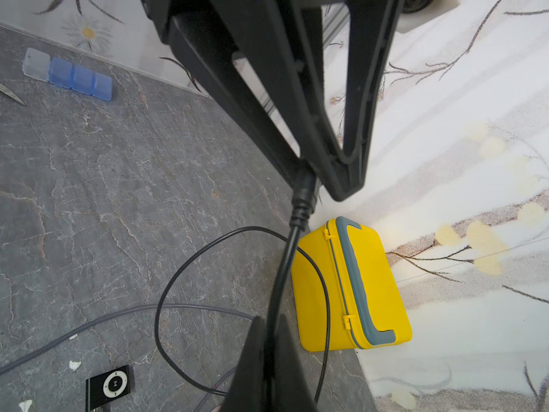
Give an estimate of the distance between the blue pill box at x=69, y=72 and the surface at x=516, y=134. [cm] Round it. 77 cm.
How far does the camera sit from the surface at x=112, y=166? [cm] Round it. 38 cm.
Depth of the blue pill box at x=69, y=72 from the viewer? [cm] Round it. 38 cm.
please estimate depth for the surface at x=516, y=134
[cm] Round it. 41 cm.
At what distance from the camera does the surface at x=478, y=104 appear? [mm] 440 mm.
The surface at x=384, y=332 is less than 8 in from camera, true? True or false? False.
